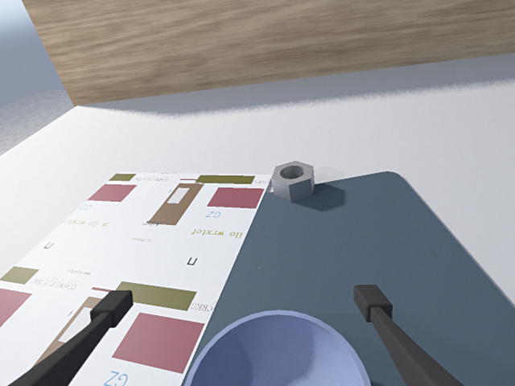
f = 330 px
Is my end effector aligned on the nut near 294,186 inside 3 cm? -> no
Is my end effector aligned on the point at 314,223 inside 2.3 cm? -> no
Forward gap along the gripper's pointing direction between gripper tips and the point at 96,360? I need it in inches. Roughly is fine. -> Roughly 2 in ahead of the tips.
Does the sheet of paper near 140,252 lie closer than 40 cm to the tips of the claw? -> yes
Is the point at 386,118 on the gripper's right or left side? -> From what I can see, right.
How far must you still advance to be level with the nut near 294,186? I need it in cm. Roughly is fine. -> I'd say 17 cm.
